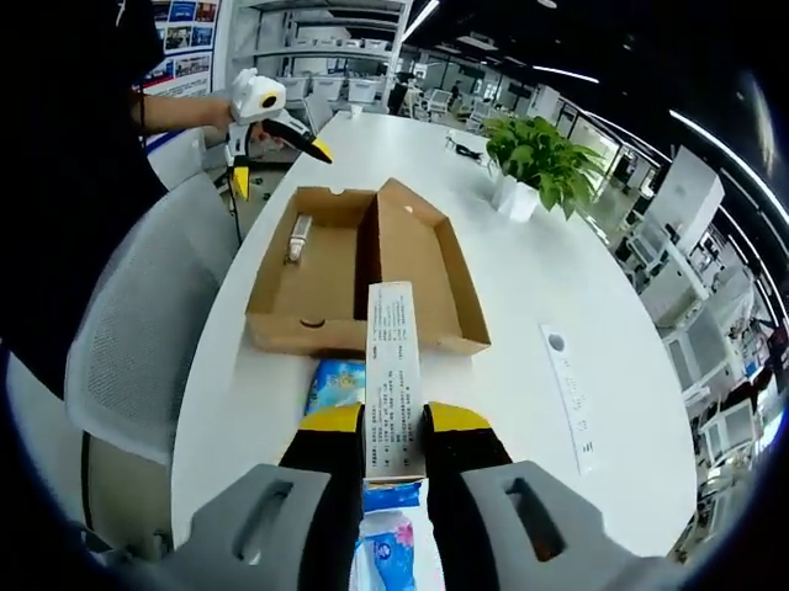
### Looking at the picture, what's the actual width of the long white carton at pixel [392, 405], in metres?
0.026 m

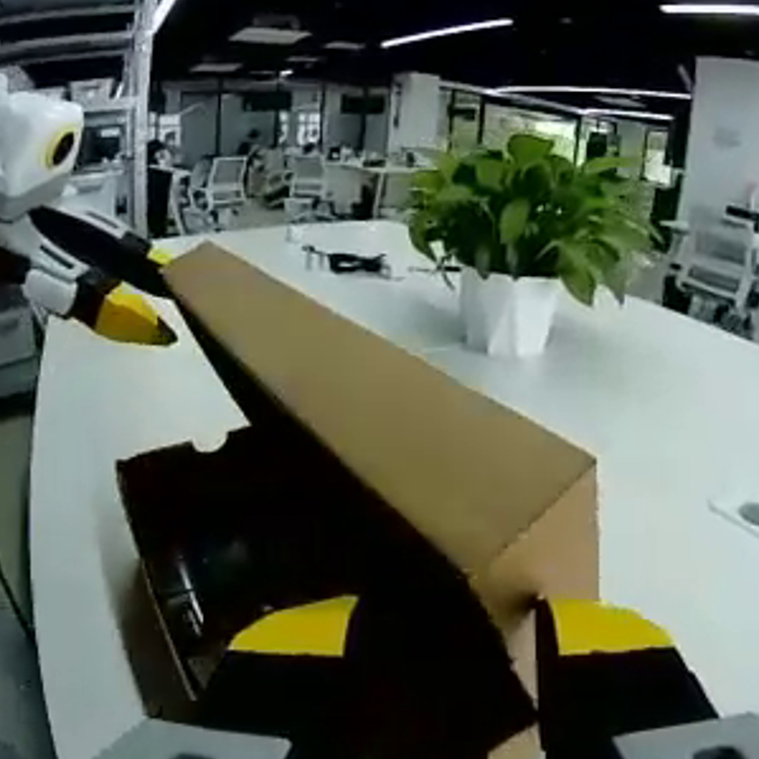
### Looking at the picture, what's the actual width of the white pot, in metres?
0.136 m

